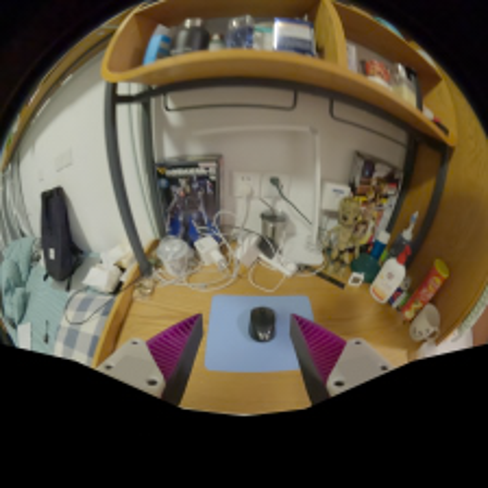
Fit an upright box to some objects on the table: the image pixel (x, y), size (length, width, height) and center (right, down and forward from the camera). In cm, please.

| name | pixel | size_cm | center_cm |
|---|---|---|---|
| white power adapter | [247, 251] | [8.2, 3.7, 10.1] | [0.6, 2.9, 56.8] |
| white power adapter | [208, 249] | [11.1, 5.8, 6.3] | [-10.3, 3.9, 58.3] |

